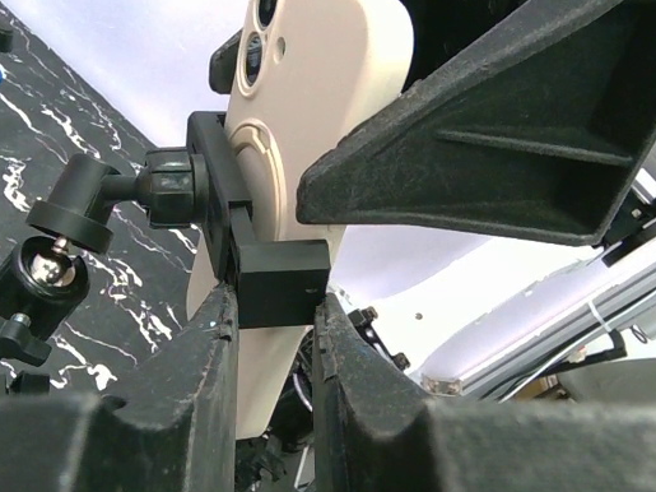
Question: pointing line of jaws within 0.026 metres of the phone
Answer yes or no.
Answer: No

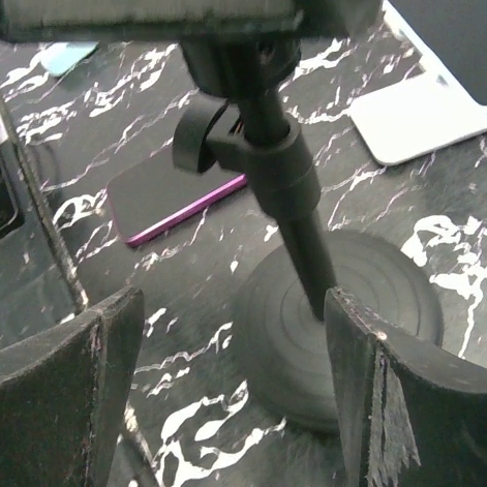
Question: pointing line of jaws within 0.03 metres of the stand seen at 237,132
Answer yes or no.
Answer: No

